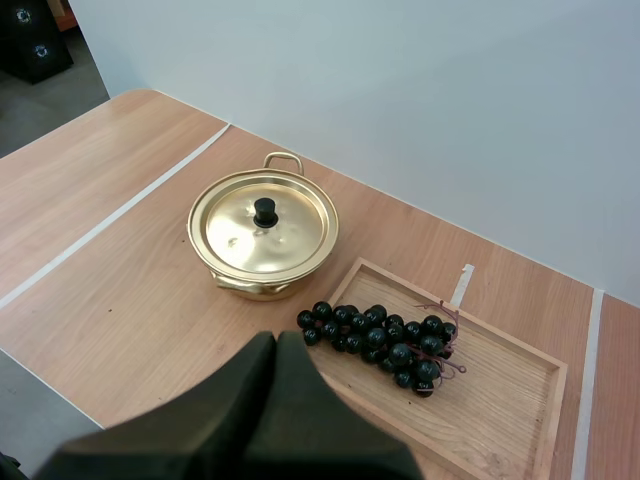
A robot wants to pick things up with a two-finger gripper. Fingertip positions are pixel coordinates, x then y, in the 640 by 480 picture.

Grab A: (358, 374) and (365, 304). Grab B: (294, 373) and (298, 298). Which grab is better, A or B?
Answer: A

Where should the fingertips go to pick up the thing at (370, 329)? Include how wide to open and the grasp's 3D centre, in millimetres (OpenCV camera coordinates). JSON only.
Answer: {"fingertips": [[370, 369], [372, 306]], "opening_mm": 72, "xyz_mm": [52, 100, 417]}

